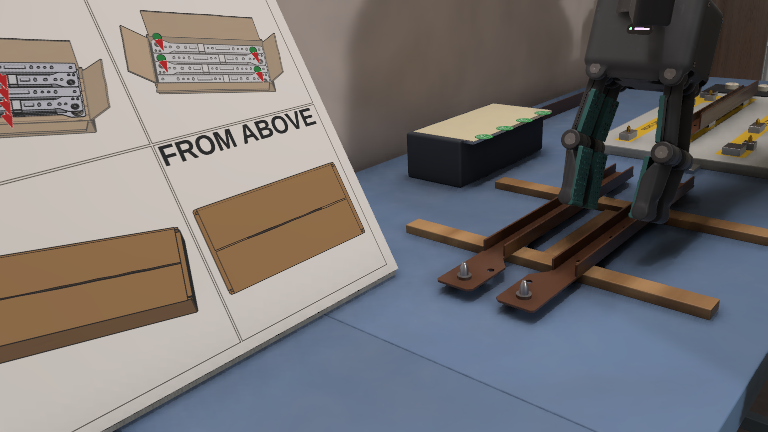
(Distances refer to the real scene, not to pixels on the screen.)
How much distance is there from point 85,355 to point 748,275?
1.432ft

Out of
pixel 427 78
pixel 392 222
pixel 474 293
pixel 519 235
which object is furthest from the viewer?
pixel 427 78

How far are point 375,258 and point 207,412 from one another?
175 mm

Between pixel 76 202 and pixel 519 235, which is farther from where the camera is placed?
pixel 519 235

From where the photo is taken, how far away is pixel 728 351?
1.294ft

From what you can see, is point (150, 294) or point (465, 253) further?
point (465, 253)

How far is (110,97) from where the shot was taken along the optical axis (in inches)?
15.81

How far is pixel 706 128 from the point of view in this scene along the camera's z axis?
808 millimetres

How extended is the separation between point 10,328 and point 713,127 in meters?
0.77

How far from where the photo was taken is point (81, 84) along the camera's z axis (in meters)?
0.39

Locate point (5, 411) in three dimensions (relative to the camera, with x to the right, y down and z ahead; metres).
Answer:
(-0.181, 0.093, 0.322)

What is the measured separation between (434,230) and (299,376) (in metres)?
0.21

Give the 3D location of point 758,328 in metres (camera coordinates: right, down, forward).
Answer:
(0.231, 0.069, 0.416)

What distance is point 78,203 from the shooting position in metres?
0.37

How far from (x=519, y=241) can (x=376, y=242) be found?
111 mm

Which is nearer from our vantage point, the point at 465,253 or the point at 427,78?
the point at 465,253

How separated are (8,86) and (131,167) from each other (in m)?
0.08

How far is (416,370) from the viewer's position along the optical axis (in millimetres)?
392

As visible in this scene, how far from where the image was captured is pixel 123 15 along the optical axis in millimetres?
423

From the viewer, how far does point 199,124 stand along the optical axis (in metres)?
0.43

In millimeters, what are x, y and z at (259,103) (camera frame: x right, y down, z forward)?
(-87, -78, 470)

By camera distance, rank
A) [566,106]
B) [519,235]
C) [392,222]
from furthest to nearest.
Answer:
[566,106], [392,222], [519,235]

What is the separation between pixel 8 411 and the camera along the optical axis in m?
0.32
